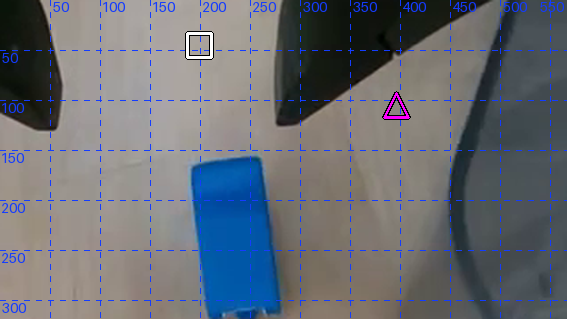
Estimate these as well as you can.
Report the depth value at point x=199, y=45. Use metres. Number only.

0.179

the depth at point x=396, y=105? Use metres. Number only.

0.167

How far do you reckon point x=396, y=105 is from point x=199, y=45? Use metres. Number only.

0.062

